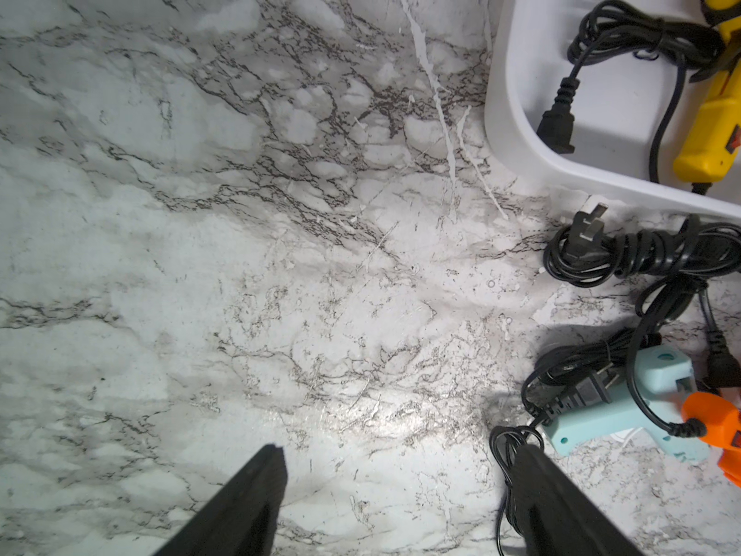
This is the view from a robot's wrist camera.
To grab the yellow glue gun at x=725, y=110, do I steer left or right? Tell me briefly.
I'd say right.

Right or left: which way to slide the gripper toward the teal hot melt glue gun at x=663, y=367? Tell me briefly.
The teal hot melt glue gun at x=663, y=367? right.

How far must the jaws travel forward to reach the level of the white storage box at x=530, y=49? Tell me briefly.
That'd be 198 mm.

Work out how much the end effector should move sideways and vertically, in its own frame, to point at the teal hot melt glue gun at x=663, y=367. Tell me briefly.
Shift 187 mm right and 58 mm down.

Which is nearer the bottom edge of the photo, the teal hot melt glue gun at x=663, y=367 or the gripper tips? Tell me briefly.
The gripper tips are nearer the bottom of the photo than the teal hot melt glue gun at x=663, y=367.

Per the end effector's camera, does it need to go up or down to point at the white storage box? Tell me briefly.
Up, toward the white storage box.

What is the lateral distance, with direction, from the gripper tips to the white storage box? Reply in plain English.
95 mm right to line up with the white storage box.

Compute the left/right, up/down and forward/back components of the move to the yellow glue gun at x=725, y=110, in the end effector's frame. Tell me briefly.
Go 214 mm right, 91 mm up and 163 mm forward.

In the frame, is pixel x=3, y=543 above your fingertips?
No.

